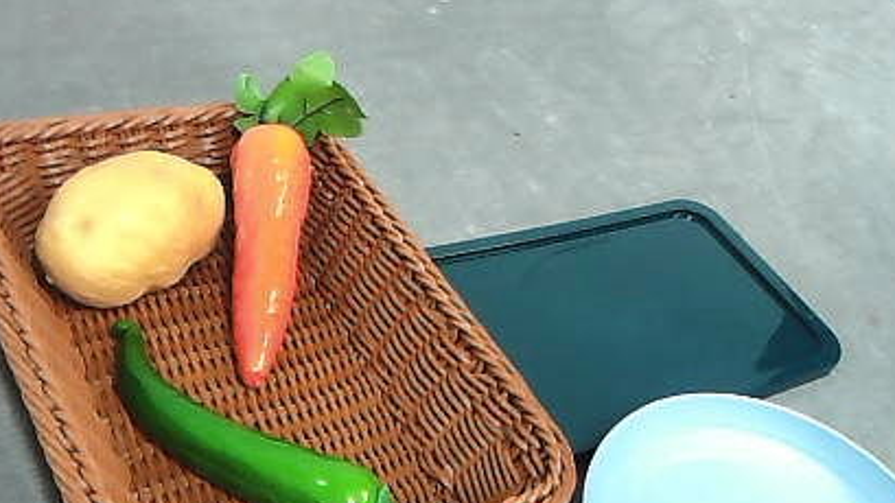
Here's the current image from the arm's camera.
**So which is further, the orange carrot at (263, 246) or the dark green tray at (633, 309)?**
The dark green tray.

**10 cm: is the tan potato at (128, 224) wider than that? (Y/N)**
N.

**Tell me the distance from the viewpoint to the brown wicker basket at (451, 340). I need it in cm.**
Roughly 45.8 cm.

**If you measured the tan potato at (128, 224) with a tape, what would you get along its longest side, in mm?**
Roughly 90 mm.

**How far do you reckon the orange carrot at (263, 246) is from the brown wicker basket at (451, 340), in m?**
Roughly 0.103 m.

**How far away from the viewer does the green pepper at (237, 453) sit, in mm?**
Roughly 411 mm.

